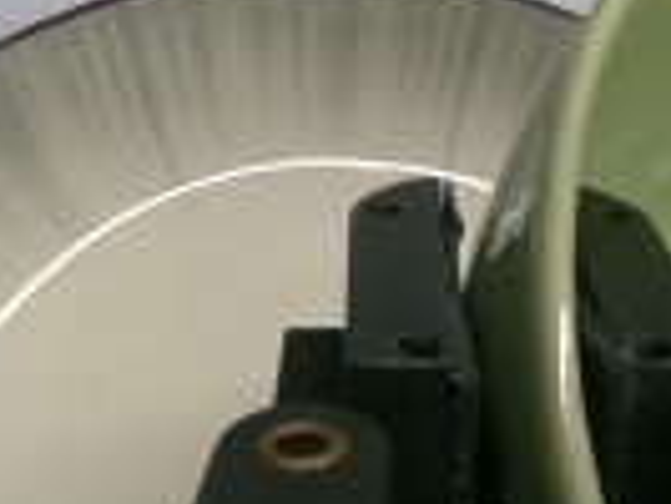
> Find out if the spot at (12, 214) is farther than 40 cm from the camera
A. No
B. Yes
A. No
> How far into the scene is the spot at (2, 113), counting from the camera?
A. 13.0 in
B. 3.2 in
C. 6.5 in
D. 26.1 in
C. 6.5 in
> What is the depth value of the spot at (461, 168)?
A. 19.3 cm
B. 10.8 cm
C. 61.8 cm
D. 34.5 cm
A. 19.3 cm
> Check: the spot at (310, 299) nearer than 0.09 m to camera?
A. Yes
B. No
B. No
